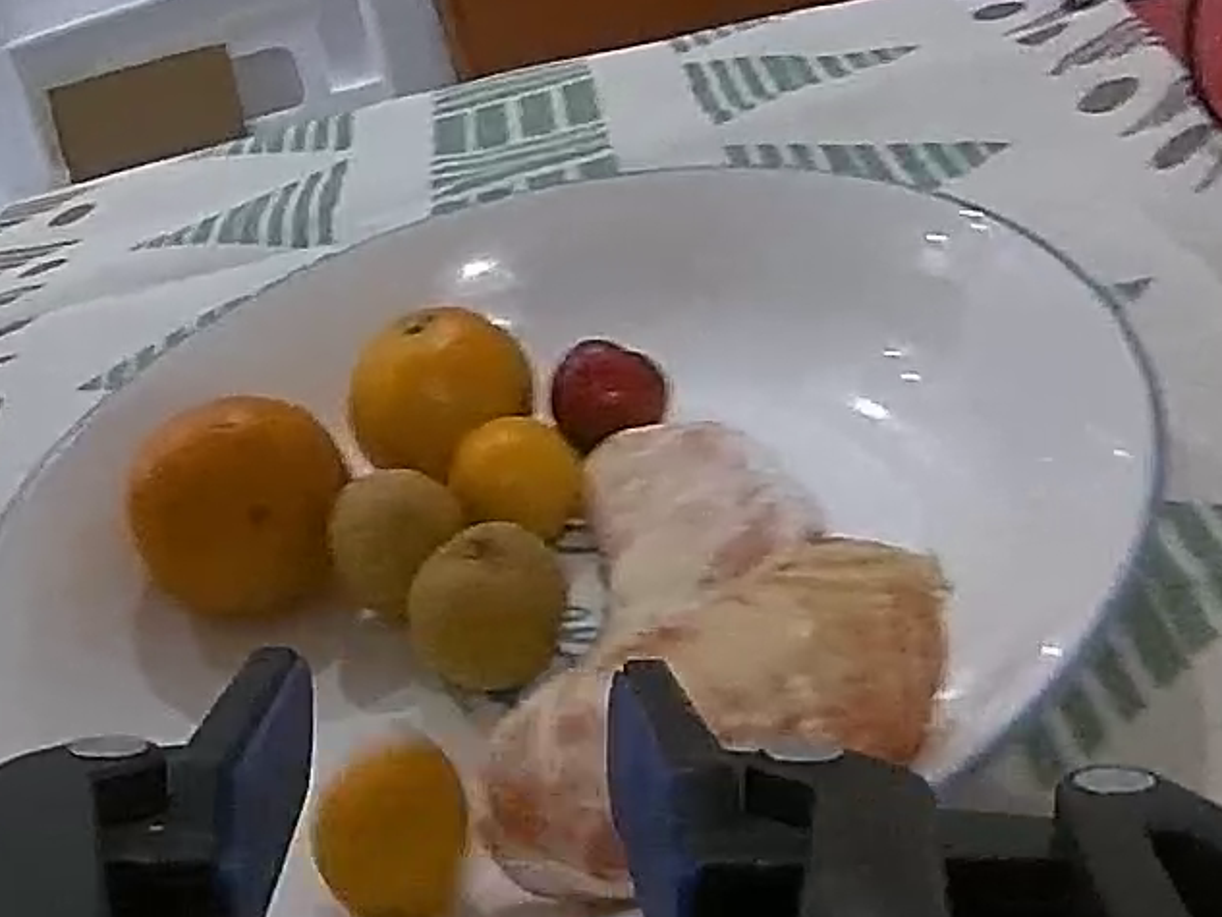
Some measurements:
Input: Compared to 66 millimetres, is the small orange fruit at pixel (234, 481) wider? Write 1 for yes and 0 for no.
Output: 0
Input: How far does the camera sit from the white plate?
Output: 258 millimetres
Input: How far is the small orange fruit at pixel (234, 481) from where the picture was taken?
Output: 260 millimetres
